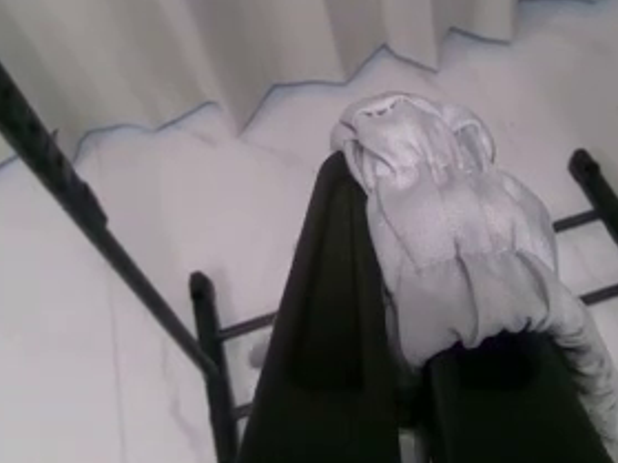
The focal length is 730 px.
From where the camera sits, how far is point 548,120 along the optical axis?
1.37m

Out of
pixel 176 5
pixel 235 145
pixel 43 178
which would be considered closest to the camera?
pixel 43 178

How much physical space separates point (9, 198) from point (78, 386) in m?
0.49

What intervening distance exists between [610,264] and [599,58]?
0.49m

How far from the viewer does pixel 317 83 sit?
153.3cm

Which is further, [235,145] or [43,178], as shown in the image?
[235,145]

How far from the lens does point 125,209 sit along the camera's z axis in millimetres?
1436

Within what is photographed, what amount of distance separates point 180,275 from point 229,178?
0.23 metres

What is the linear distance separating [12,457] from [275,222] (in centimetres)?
59.0

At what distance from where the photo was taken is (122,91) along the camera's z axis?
1.42 meters

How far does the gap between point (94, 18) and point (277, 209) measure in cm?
48.0

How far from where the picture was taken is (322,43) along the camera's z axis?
1.43 m

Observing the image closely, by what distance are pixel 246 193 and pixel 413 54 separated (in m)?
0.46

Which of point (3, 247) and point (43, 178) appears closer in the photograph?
point (43, 178)

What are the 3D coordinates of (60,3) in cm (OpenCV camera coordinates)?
(-43.7, -40.4, 124.9)

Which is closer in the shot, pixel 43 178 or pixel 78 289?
pixel 43 178

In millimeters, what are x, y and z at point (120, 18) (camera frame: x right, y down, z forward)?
(-342, -388, 1291)

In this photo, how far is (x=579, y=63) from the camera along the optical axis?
1.43 m

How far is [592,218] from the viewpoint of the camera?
121.7cm

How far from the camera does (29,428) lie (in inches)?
47.95

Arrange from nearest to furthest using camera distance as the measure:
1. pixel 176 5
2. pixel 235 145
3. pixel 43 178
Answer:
pixel 43 178
pixel 176 5
pixel 235 145

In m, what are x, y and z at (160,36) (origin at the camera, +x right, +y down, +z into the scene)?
(-0.283, -0.375, 1.362)

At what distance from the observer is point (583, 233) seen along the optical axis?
121.5 centimetres
